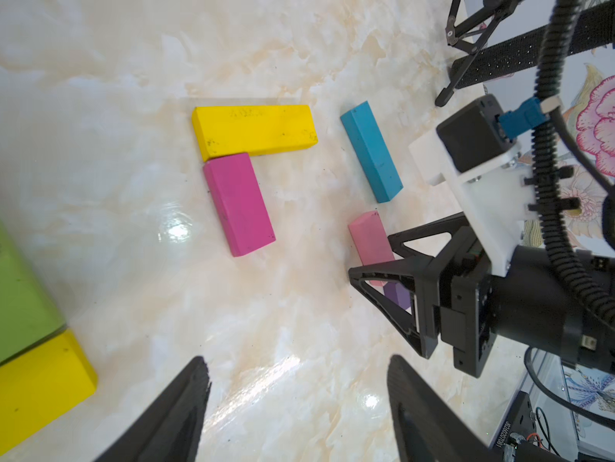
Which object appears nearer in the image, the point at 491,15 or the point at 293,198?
the point at 293,198

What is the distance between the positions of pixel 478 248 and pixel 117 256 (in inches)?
8.36

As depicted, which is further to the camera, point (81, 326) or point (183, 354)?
point (183, 354)

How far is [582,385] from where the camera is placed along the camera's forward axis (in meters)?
0.555

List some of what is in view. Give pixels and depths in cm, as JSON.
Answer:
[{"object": "teal block", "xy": [371, 151], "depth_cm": 24.3}, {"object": "magenta block", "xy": [239, 204], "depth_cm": 16.5}, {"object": "yellow block", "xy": [253, 127], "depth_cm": 17.4}]

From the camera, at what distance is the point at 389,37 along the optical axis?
11.87 inches

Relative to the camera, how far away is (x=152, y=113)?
0.152m

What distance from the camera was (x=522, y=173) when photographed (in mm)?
139

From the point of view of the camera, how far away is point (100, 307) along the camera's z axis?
13.2 centimetres

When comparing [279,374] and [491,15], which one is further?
[491,15]

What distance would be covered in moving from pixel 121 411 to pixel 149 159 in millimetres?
129

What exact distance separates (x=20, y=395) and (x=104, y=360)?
0.031 m

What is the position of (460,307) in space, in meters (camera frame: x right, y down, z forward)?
(0.084, 0.039, 0.147)

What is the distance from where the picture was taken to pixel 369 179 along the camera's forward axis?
0.256 meters

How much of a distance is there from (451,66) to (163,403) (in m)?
0.485

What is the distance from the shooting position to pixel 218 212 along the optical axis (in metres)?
0.167

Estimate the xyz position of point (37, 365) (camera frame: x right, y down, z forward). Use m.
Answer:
(-0.115, 0.053, 0.108)

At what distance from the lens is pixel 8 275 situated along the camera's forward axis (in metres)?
0.104
